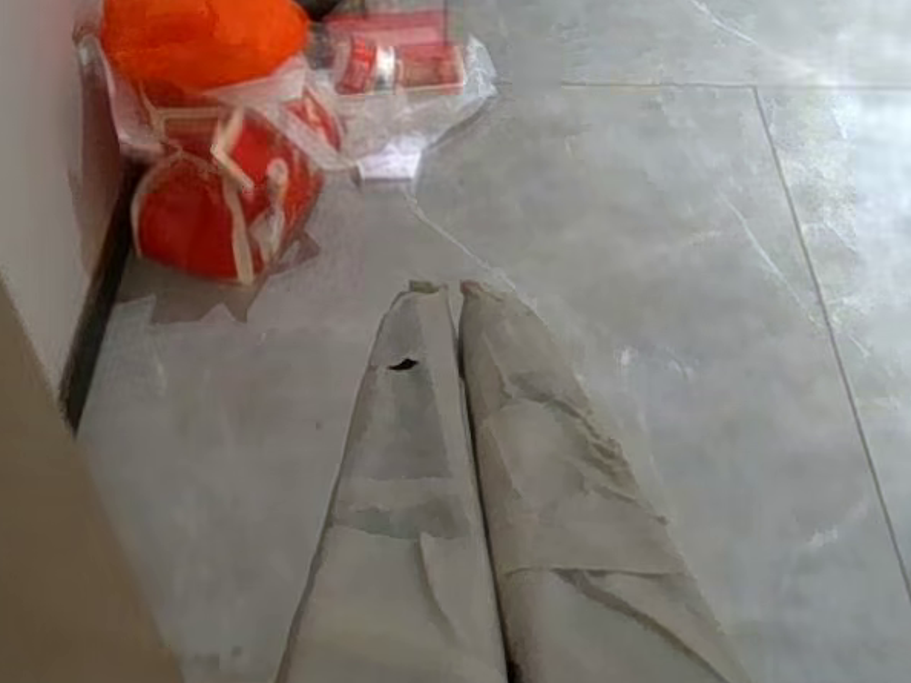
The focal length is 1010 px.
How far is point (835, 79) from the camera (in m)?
1.29
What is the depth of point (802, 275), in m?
1.07
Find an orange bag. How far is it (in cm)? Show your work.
Pixel: (204, 25)
Opposite edges: (103, 19), (305, 19)
Size in the image = 305 - 103 = 202 px
Actual size ≈ 18.8 cm
Distance from the camera = focal length × actual size / size in the image = 1010 × 18.8 / 202 = 94.0 cm
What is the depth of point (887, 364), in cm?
99.5
